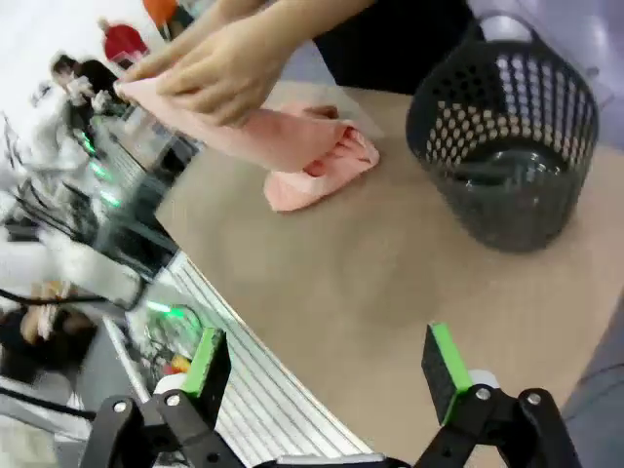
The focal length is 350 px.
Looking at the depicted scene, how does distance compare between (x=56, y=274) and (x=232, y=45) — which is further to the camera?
(x=56, y=274)

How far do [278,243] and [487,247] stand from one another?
413 millimetres

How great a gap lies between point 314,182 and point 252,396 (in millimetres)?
503

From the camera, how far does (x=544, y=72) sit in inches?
14.29

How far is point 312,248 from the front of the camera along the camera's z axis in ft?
2.220

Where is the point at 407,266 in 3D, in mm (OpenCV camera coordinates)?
(150, 42, 553)

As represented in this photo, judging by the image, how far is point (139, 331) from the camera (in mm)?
1013

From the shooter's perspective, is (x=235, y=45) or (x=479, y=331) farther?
(x=479, y=331)

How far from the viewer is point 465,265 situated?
0.500 metres

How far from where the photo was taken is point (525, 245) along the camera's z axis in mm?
417

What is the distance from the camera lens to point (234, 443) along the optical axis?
72.3cm

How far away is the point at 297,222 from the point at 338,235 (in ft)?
0.361

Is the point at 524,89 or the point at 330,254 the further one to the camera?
the point at 330,254

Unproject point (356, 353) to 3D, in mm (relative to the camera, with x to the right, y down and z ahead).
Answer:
(67, 177, 533)

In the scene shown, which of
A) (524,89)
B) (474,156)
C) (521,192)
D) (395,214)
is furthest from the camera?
(395,214)

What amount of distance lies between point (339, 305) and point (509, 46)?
1.580ft

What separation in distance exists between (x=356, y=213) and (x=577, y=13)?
2.379 meters

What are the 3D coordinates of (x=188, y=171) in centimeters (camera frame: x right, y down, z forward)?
(-42.0, -23.4, 112.3)

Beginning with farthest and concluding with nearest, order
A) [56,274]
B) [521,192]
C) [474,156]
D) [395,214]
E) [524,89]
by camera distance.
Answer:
[56,274]
[395,214]
[474,156]
[524,89]
[521,192]

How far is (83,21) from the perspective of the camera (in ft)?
8.921

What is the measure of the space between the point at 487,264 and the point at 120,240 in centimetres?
227.7

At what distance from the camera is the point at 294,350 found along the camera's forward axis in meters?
0.593

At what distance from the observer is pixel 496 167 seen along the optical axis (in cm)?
52.9
